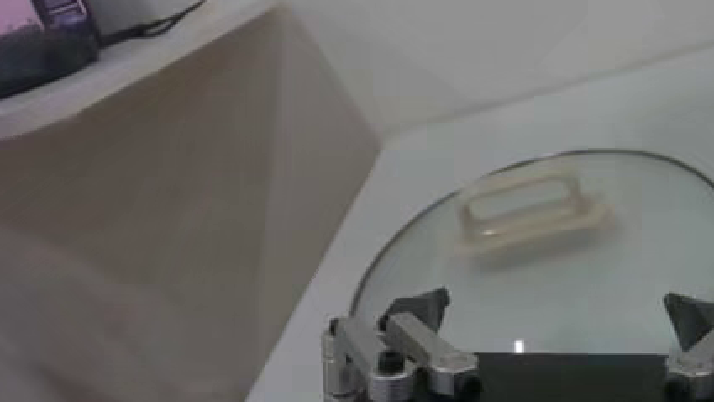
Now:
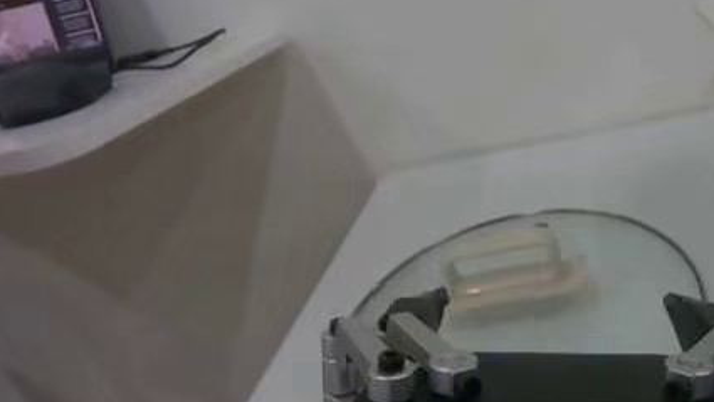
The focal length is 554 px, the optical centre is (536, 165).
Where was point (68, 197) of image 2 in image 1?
[73, 185]
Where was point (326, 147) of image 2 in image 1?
[328, 113]
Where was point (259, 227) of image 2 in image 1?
[268, 202]
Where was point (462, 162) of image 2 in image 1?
[469, 117]
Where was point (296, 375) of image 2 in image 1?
[313, 334]
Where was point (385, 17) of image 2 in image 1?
out of view
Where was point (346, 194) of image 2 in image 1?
[353, 161]
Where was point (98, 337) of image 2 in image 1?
[119, 325]
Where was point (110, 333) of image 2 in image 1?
[130, 321]
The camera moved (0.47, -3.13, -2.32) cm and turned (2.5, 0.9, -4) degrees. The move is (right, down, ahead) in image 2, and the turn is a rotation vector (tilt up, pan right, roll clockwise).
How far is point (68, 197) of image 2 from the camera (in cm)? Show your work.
In image 1: (73, 185)
Lens distortion: too large to triangulate
Depth ≈ 78.7 cm
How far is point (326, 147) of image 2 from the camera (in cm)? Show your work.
In image 1: (328, 113)
Lens distortion: small
With the camera's turn undone = (328, 113) rotated by (-2.5, -0.9, 4) degrees = (322, 122)
Shift in y = 122 − 147 = -25 px
Pixels from centre = 122 − 165 = -43 px
Depth = (focal length × move down − pixels from centre × move ahead) / shift = (554 × (-3.13) − (-43) × (-2.32)) / (-25) = (-1734.02 − 99.76) / (-25) = -1833.78 / (-25) = 73.4 cm
